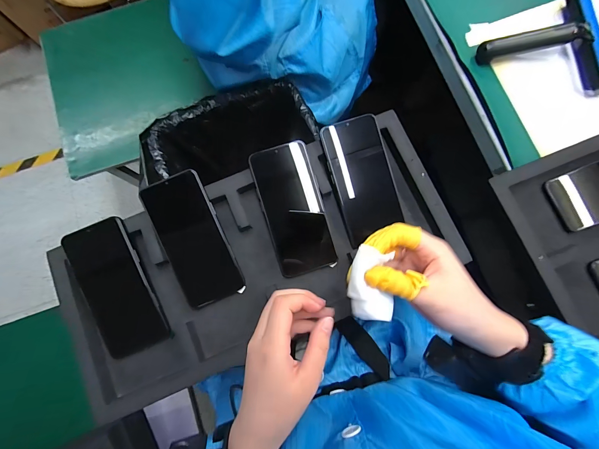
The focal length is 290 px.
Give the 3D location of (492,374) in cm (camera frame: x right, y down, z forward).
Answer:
(18.4, 14.3, 27.7)

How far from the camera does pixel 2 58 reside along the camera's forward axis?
1.222 m

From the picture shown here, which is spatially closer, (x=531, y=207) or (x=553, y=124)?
(x=531, y=207)

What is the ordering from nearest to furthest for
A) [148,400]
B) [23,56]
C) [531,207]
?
[148,400] < [531,207] < [23,56]

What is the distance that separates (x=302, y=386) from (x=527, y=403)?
8.23 inches

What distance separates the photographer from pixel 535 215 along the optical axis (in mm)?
399

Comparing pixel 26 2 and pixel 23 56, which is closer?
pixel 26 2

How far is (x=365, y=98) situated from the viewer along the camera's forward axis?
3.329ft

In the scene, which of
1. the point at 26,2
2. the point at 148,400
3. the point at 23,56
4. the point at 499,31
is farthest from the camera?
the point at 23,56

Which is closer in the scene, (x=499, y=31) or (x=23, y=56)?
(x=499, y=31)

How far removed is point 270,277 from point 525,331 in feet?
0.886

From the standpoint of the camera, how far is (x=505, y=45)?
17.29 inches

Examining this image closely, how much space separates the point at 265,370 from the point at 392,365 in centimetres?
27.8

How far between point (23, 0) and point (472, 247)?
194.0 centimetres

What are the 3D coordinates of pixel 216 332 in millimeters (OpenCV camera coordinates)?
(-105, 137, 368)

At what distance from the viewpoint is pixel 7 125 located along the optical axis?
1257mm

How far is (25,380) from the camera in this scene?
619mm

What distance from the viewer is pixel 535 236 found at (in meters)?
0.386

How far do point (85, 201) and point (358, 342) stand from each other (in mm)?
1216

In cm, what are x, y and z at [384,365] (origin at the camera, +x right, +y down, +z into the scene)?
(12.6, 21.0, 43.2)

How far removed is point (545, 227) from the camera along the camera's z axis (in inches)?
15.64

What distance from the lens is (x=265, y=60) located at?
1.641 ft

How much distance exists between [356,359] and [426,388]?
0.144 m
